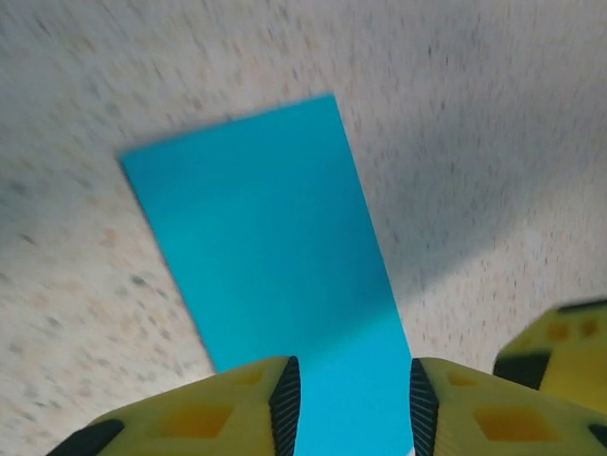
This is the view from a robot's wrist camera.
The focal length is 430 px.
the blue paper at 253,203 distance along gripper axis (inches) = 3.5
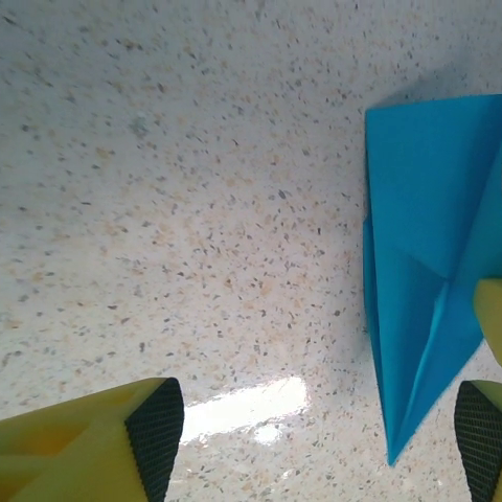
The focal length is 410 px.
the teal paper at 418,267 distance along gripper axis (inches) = 5.3
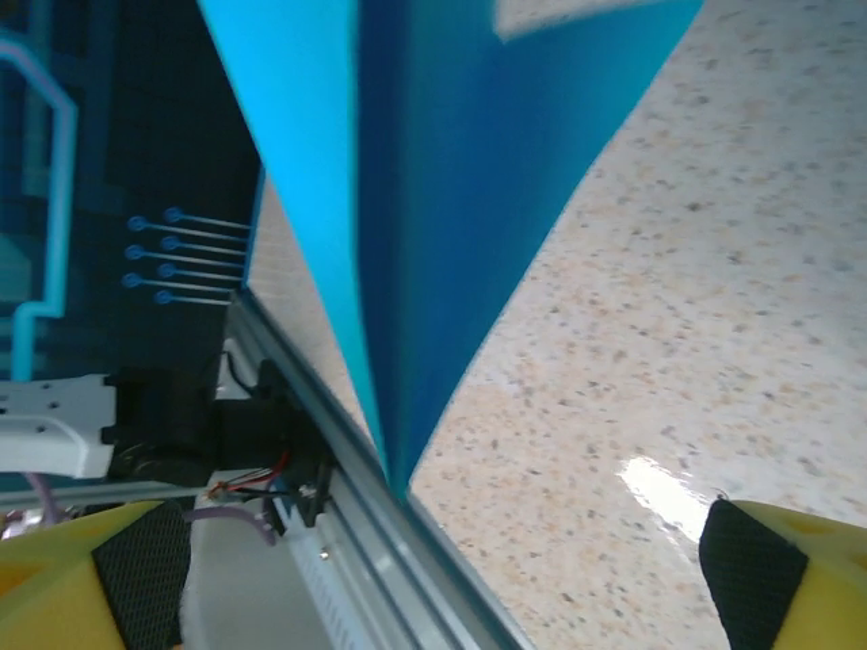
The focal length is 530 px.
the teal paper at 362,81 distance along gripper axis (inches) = 0.3
